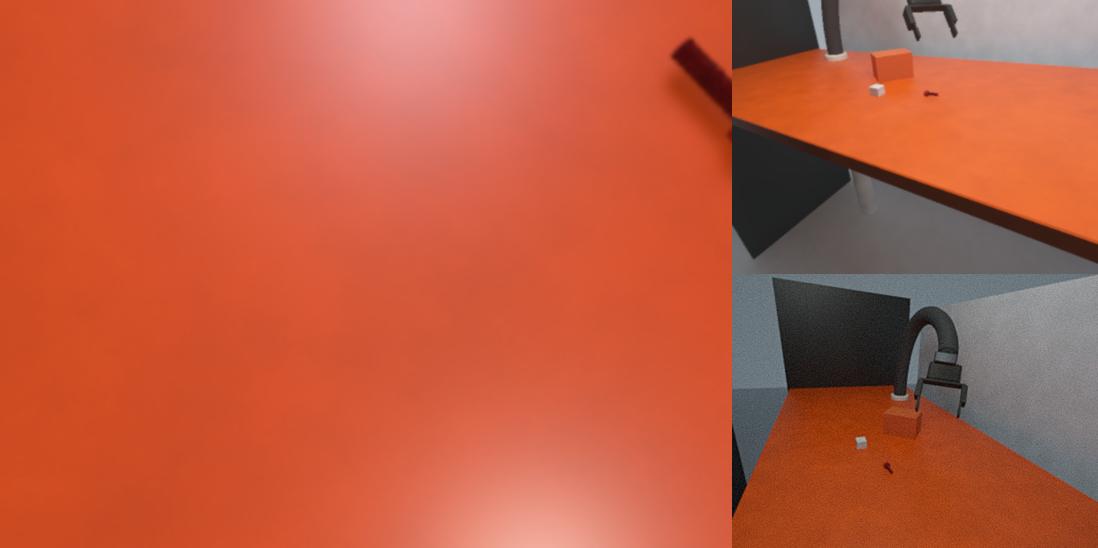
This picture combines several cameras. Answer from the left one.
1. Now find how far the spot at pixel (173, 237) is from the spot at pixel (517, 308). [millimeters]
87 millimeters
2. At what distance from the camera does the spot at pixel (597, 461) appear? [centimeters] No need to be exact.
23 centimeters
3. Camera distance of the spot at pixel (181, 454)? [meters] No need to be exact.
0.23 meters
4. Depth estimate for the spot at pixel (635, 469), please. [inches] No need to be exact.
9 inches
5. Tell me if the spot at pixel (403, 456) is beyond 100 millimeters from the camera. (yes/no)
Yes
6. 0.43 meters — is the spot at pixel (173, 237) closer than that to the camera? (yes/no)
Yes
